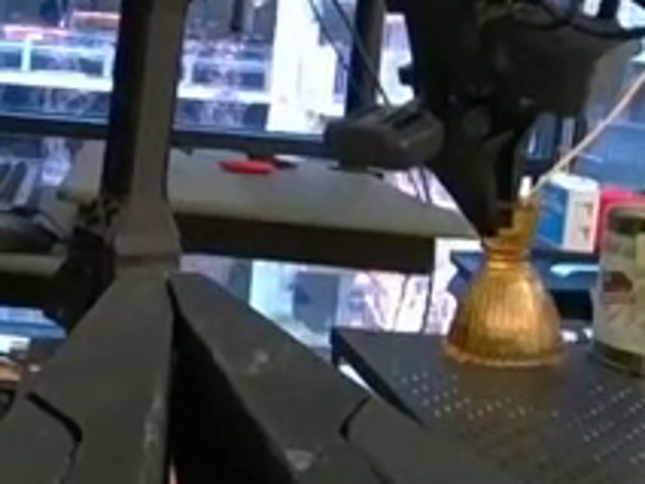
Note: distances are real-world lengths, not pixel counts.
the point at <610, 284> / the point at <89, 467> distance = 60.0 cm
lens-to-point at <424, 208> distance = 128.3 cm
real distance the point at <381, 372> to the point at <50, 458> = 50.6 cm
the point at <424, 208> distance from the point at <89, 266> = 63.1 cm
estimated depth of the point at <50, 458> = 6.3 cm
